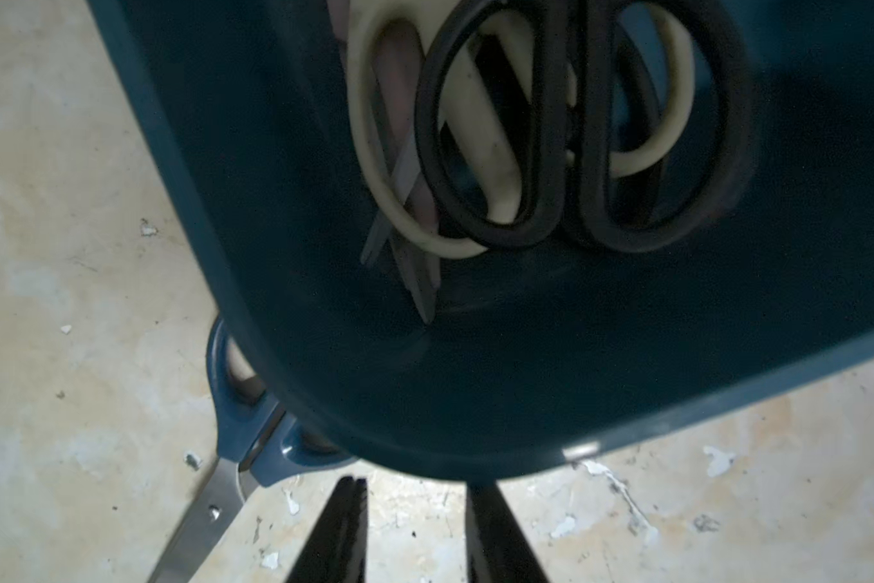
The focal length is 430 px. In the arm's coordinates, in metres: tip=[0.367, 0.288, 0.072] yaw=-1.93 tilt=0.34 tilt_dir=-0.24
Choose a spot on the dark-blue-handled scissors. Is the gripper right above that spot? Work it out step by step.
Dark-blue-handled scissors: at (268, 450)
Spot straight below the gripper: (417, 391)
Gap right in the image ≈ -0.051 m
Gap up in the image ≈ -0.018 m
Image right, in the arm's axes = (cos(yaw), sin(yaw)) = (cos(-1.93), sin(-1.93)) = (-0.352, -0.936)
Image up, in the arm's axes = (-sin(yaw), cos(yaw)) = (0.936, -0.352)
Move = gap right × image right + gap up × image up = -0.051 × (-0.352, -0.936) + (-0.018) × (0.936, -0.352) = (0.001, 0.054) m
Goal = tip + move = (0.367, 0.288) + (0.001, 0.054) = (0.368, 0.342) m
Distance to move = √(0.001² + 0.054²) = 0.054 m
Lined up (within 0.02 m)? 0.054 ≥ 0.02, so no
